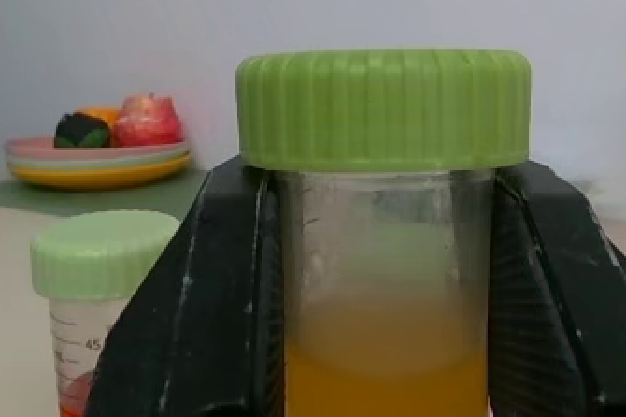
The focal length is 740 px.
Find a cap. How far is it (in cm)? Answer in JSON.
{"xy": [395, 109], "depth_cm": 7.4}
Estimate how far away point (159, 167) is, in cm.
77.2
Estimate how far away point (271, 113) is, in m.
0.080
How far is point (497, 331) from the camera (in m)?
0.085
